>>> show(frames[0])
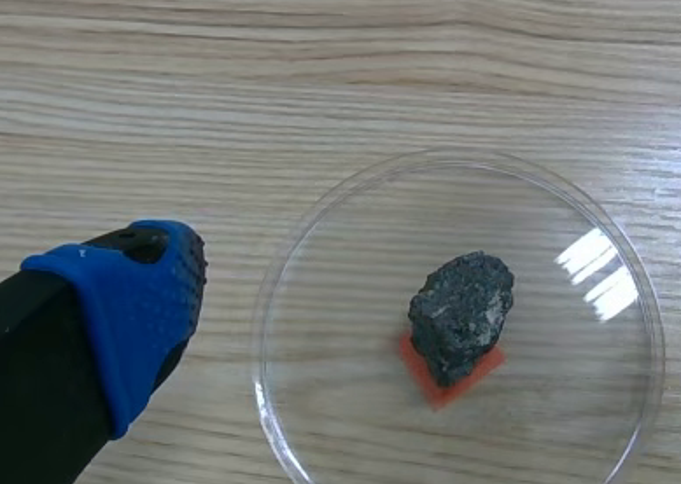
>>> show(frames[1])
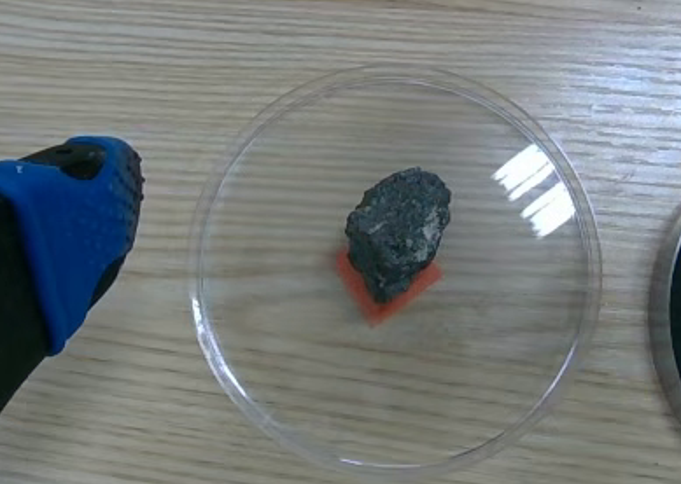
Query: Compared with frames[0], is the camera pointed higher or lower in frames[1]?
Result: Lower
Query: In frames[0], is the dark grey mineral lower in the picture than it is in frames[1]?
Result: Yes
